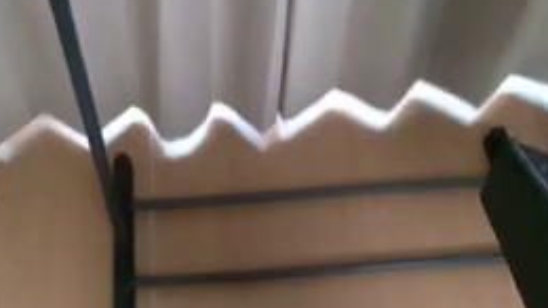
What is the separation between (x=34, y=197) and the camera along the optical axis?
1.364 m

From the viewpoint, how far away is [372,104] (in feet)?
4.764

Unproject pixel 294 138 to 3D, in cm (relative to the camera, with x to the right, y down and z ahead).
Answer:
(3.8, -3.2, 146.6)

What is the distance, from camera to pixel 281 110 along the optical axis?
1.396 metres

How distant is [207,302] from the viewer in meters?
1.254

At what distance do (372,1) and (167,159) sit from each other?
1.657ft

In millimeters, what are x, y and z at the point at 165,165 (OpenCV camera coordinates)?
(-224, 24, 1413)

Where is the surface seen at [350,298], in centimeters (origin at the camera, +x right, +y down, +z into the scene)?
(13.7, 26.3, 127.4)

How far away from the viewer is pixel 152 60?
122.8cm

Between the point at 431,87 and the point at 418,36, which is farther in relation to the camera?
the point at 431,87

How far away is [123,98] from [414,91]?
60.4cm

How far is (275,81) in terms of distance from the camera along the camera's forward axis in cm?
130.1

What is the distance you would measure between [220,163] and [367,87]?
329mm

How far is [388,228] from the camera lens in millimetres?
1353

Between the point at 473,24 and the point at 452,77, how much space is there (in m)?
0.148

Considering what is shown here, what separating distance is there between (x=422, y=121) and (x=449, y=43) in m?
0.180

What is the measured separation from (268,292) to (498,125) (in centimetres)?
60.0

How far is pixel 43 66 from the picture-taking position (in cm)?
127.5

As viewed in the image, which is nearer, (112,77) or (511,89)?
(112,77)

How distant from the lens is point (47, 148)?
1434 millimetres
